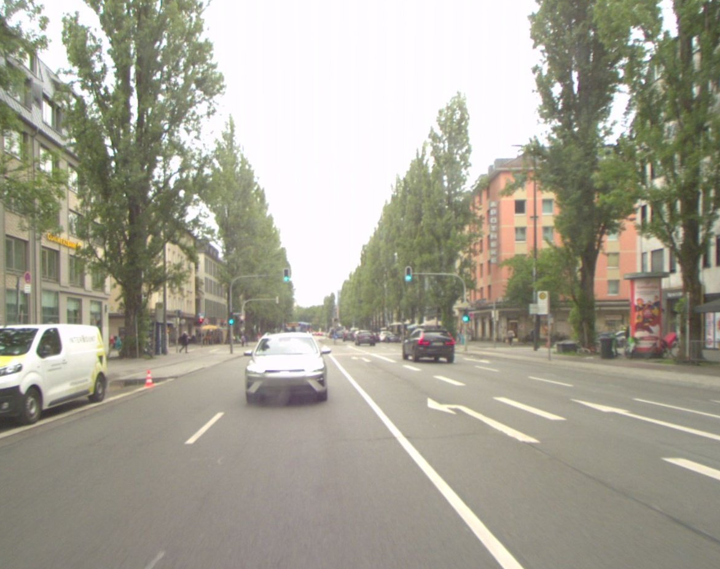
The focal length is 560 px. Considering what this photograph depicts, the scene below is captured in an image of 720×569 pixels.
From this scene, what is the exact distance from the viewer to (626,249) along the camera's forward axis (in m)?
62.5

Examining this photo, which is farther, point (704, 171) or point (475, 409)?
point (704, 171)

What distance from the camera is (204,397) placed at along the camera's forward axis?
1406cm

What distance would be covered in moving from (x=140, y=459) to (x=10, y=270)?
105 feet

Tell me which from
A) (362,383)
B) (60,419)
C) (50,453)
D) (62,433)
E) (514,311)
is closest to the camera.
(50,453)

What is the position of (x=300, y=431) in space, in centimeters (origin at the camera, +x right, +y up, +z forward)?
(-106, -248, 916)

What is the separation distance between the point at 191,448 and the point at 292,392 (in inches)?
140

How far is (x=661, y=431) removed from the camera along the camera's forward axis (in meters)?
9.28

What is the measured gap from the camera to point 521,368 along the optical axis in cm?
2317

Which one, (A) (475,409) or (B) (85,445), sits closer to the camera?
(B) (85,445)

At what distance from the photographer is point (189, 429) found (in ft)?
30.4

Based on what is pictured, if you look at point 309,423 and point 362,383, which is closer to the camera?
point 309,423

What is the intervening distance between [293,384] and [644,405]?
7.53 meters

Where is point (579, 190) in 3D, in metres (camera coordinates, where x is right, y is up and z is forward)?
(12.20, 5.20, 34.11)

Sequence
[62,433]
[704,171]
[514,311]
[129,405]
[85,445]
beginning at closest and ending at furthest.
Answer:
[85,445] < [62,433] < [129,405] < [704,171] < [514,311]

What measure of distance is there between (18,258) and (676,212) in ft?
114

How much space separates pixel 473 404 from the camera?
12178 mm

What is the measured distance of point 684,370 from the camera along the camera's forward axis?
2103cm

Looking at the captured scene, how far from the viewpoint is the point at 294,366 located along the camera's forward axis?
11.7 metres

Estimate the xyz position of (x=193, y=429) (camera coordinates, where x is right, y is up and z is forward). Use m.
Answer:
(-2.97, -2.54, 9.34)

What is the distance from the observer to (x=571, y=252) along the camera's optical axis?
112 ft

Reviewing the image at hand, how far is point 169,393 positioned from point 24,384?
606 cm

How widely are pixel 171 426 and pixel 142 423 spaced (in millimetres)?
773
